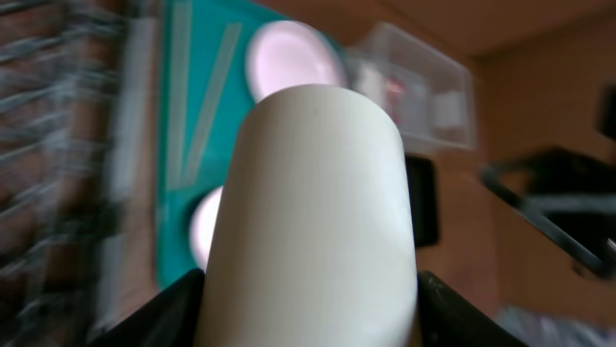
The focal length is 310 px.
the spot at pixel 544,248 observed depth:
88.0 cm
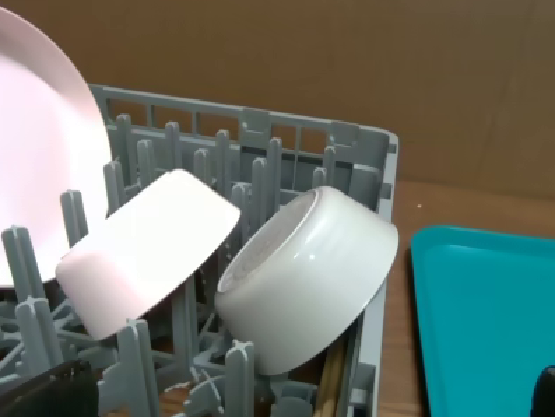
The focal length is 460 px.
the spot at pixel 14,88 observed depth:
34.4 cm
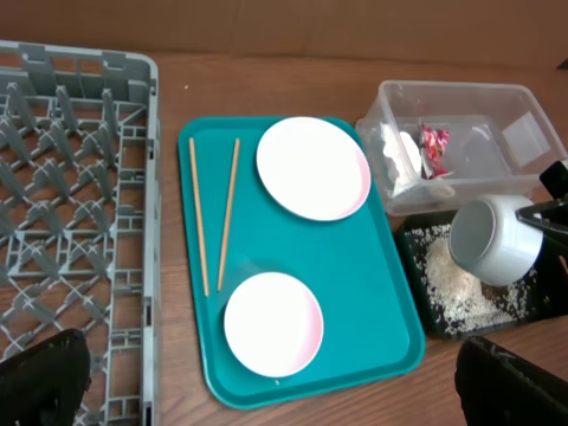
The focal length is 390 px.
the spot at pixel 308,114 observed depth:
67.4 cm
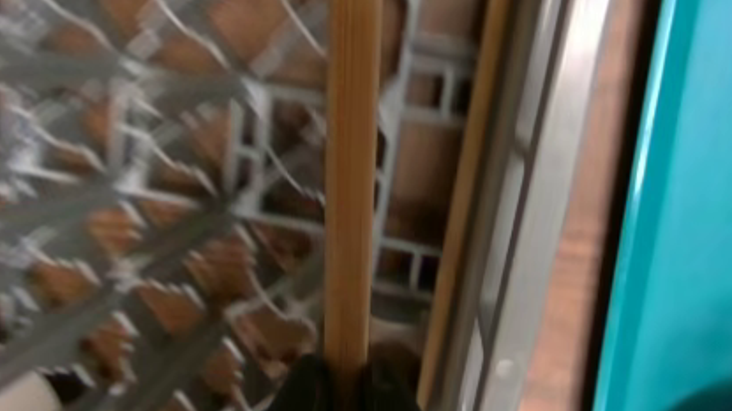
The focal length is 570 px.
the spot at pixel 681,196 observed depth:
22.3 cm
